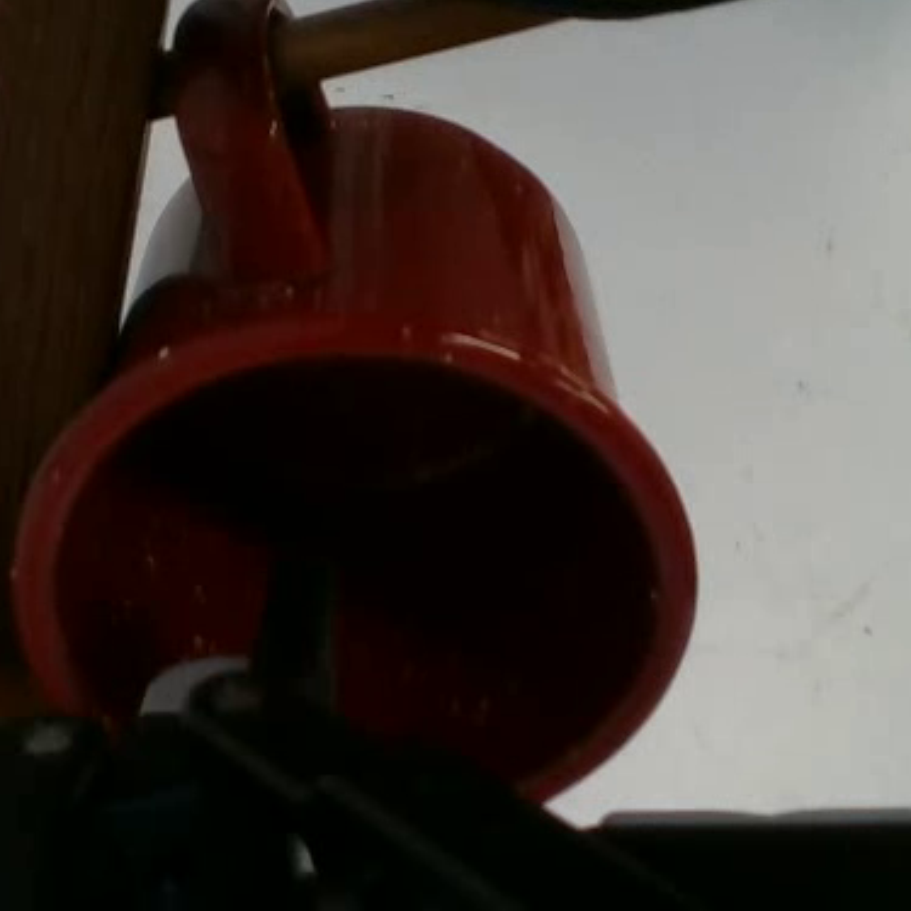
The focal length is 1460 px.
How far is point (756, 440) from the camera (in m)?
0.420
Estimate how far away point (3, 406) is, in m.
0.242
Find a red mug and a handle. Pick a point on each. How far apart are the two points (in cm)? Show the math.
Red mug: at (423, 455), depth ≈ 29.8 cm
Handle: at (263, 232), depth ≈ 20.8 cm
Difference across the image ≈ 4.7 cm
Depth difference = 29.8 - 20.8 = 9.0 cm
Straight-line distance = √(difference across the image² + depth difference²) = √(4.7² + 9.0²) = 10.2 cm
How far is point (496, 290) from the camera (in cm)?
21.4
